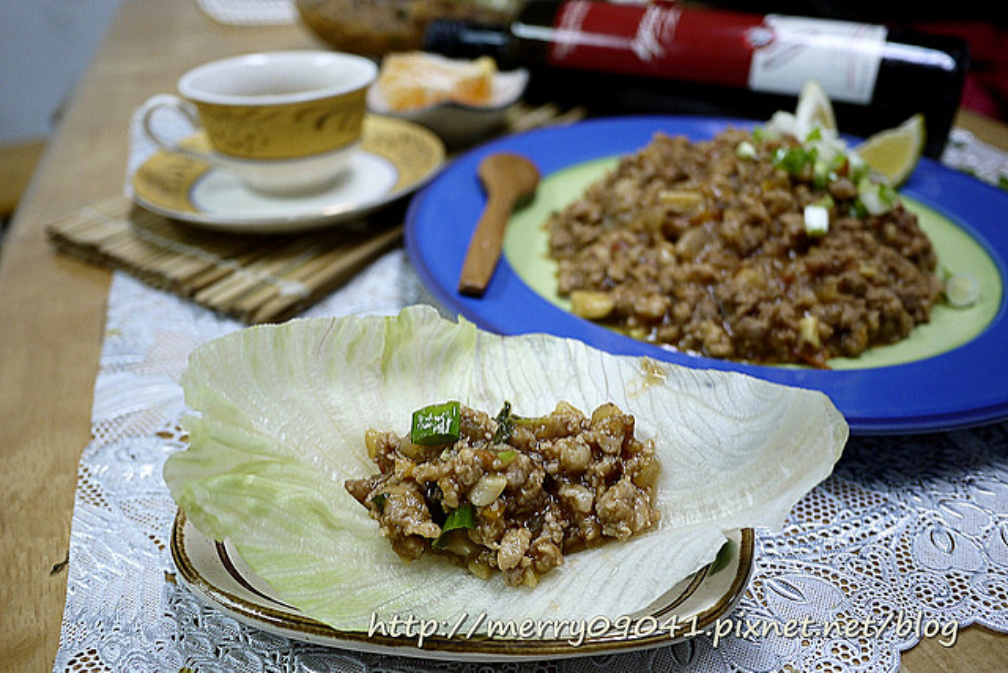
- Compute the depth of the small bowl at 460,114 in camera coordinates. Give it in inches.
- Roughly 22.6 in from the viewpoint.
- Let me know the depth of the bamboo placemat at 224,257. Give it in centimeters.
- Looks like 48.5 cm.
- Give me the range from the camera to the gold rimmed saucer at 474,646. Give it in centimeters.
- Somewhere near 29.5 cm.
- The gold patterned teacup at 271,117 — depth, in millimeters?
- About 477 mm from the camera.
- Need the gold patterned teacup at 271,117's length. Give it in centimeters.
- 9.8 cm, roughly.
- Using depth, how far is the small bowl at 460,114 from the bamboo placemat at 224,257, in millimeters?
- Estimated: 157 mm.
